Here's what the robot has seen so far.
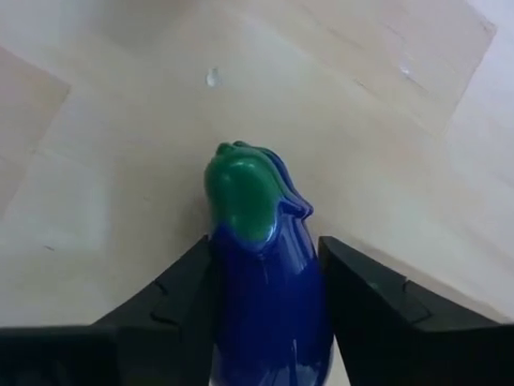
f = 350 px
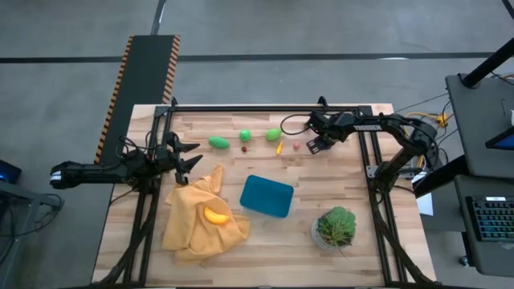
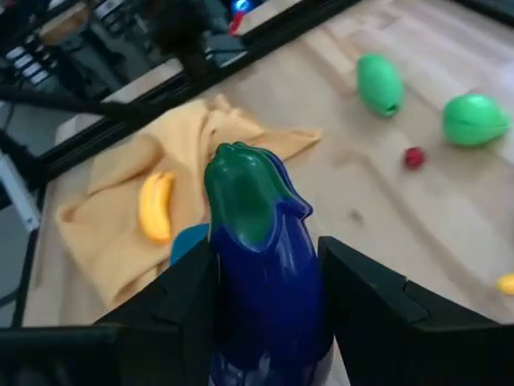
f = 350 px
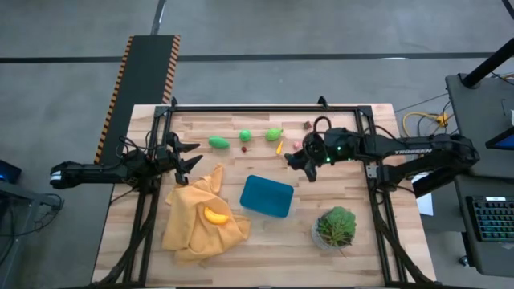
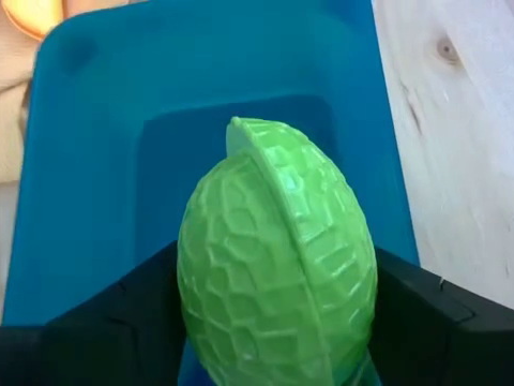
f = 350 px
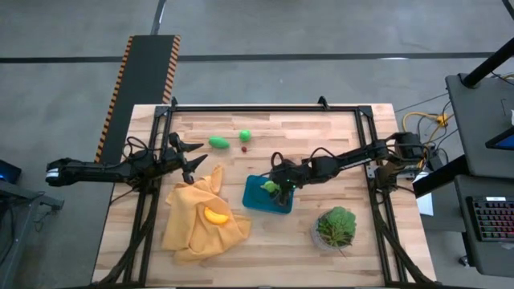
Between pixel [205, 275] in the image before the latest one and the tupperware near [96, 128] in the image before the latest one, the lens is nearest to pixel [205, 275] in the image before the latest one.
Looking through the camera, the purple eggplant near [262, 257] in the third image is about 8.6cm away.
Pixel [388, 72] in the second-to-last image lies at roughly 18.0cm from the camera.
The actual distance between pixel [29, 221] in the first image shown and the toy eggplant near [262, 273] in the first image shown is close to 6.5cm.
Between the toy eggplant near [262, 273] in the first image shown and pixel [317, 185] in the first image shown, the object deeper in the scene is pixel [317, 185] in the first image shown.
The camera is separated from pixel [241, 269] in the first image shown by 8.4cm.
